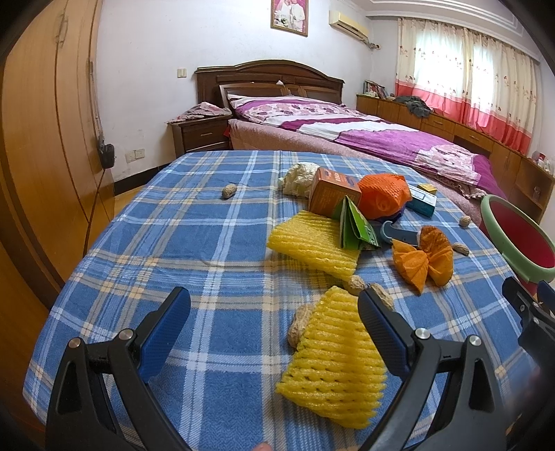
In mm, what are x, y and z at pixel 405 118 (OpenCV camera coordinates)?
(1899, -1617, 2380)

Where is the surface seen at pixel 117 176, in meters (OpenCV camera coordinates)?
(-1.387, -0.467, 1.456)

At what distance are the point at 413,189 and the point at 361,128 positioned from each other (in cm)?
116.8

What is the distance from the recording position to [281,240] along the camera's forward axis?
173mm

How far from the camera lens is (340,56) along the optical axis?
2.232m

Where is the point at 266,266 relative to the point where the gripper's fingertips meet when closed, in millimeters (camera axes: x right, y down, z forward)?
(-8, -3, 51)

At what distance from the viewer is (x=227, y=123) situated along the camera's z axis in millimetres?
1575

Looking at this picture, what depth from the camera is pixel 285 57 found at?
6.048ft

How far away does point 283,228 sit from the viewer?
0.183m

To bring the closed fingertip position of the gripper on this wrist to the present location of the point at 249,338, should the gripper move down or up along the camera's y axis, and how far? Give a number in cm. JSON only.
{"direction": "down", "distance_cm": 3.7}

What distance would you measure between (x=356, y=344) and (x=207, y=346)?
9.3 cm

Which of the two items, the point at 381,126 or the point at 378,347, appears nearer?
the point at 378,347

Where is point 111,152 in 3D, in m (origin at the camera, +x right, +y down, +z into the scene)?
(-1.100, -0.515, 1.050)

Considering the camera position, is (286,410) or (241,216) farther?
(241,216)

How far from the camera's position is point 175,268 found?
0.174m

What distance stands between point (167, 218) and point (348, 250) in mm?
207

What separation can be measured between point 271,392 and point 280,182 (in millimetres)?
248

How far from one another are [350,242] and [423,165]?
30.93 inches

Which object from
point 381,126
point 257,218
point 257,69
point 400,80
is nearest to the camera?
point 257,218

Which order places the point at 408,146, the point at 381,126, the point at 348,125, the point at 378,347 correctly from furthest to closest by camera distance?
the point at 381,126
the point at 348,125
the point at 408,146
the point at 378,347

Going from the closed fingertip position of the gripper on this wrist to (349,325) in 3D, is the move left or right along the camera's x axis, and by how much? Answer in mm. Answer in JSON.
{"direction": "right", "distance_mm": 44}

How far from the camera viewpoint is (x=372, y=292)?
0.093m

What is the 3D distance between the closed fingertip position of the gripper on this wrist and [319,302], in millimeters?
32

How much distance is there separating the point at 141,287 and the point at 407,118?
3.429 meters

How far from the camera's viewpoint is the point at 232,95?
1641mm

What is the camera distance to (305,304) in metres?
0.141

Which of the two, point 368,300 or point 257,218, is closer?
point 368,300
